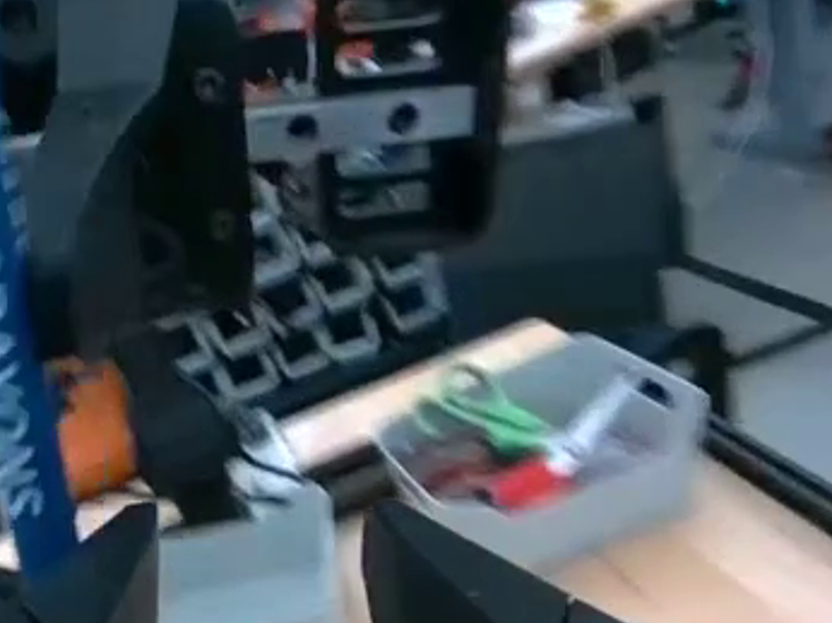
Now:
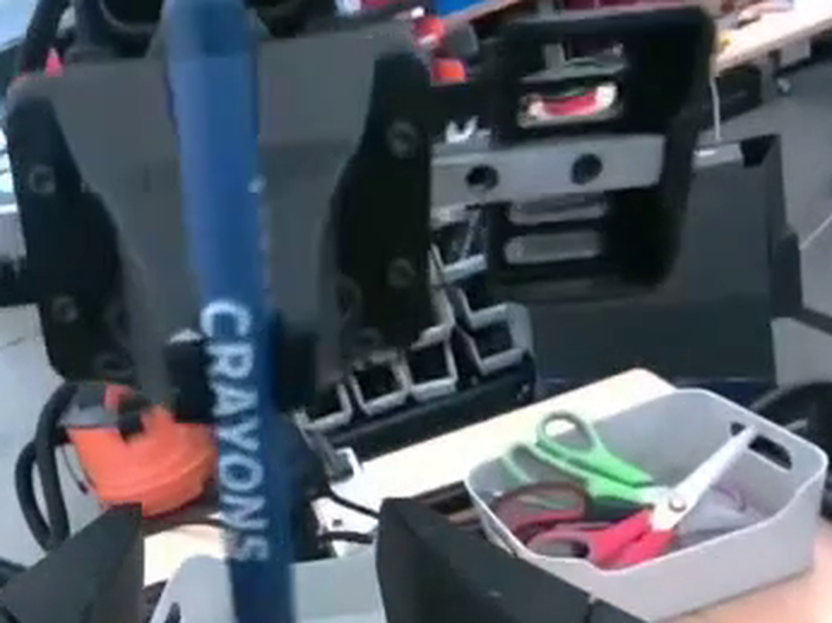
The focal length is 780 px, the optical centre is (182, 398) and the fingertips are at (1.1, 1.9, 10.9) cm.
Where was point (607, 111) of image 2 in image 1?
[427, 62]
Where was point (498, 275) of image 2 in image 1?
[335, 228]
